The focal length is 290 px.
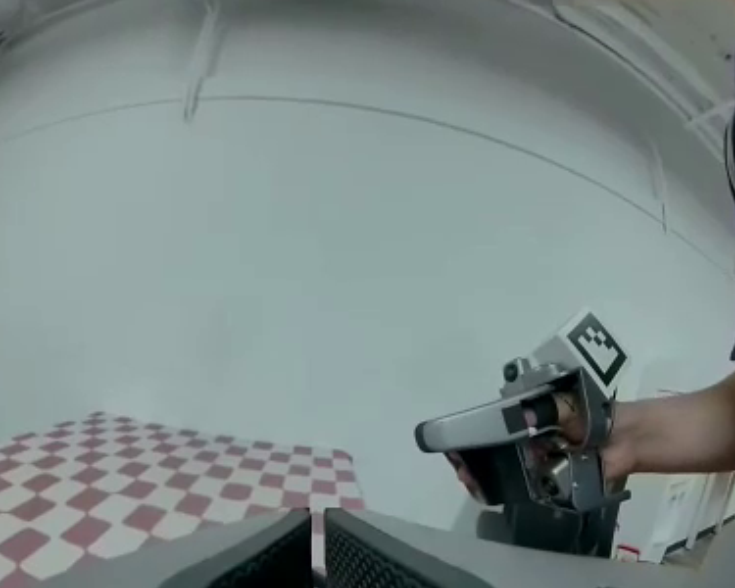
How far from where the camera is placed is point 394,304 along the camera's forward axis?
1.074 m

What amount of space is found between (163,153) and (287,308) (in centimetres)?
85.4

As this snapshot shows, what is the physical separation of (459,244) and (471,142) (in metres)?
0.484

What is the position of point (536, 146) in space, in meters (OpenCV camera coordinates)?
(0.794, -0.713, 1.321)

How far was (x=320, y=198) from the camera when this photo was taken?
1.097m

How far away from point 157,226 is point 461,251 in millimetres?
1165

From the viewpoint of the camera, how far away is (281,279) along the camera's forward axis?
1021 millimetres

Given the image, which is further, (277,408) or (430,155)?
(430,155)

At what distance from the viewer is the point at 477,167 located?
123.5cm

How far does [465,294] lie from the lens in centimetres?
112.8

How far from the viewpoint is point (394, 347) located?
1048mm

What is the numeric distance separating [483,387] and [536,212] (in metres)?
0.779

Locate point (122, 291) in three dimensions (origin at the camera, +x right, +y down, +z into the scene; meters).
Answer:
(-0.922, -0.055, 0.910)

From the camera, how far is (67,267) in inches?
34.54

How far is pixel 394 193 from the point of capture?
45.24 inches

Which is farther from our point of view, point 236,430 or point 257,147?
point 257,147

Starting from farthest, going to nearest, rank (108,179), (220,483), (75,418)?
(108,179) → (75,418) → (220,483)

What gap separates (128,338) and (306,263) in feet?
2.414

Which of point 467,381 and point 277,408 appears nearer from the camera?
point 277,408

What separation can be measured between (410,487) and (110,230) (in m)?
1.579

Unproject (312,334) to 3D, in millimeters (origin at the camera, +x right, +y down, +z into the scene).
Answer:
(-189, 137, 1006)

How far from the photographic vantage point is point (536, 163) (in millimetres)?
1301

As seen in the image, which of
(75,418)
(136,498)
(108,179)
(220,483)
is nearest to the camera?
(136,498)
